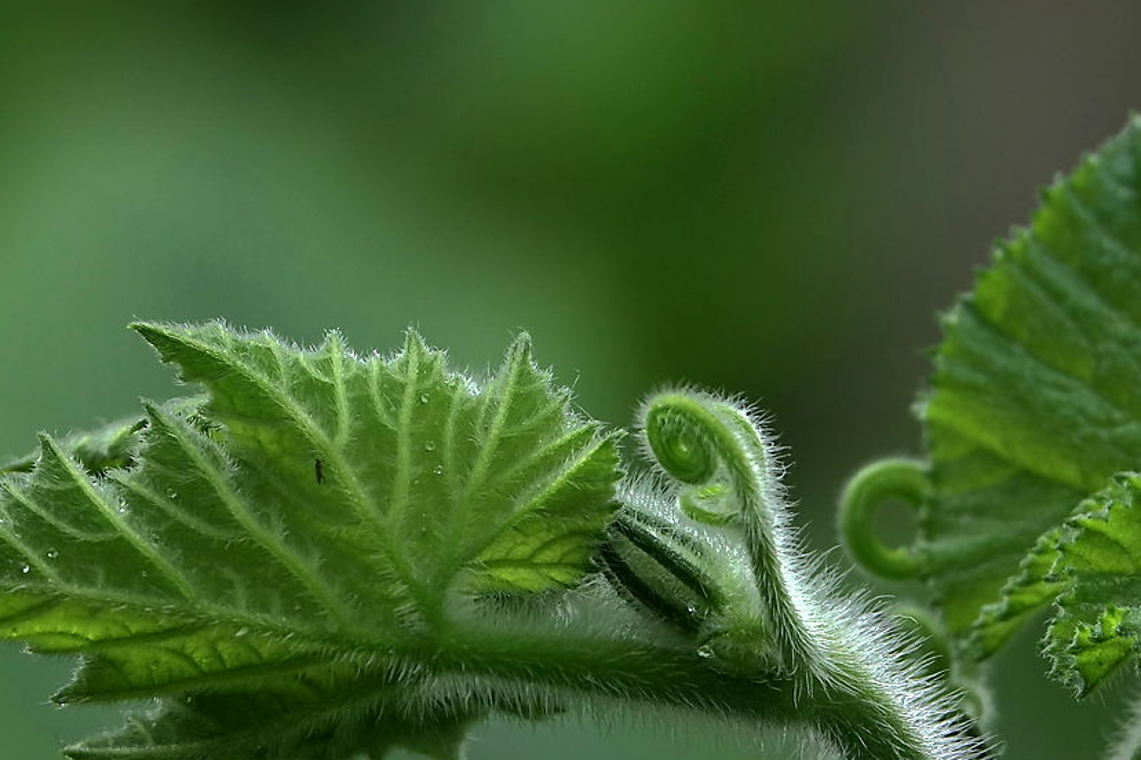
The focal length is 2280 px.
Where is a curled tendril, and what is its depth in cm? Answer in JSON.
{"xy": [737, 501], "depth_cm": 15.3}
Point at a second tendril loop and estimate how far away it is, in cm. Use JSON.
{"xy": [867, 510], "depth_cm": 19.1}
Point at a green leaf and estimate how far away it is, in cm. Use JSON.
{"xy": [254, 552], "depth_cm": 15.6}
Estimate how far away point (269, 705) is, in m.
0.156
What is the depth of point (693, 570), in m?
0.151
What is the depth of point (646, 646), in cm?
15.2
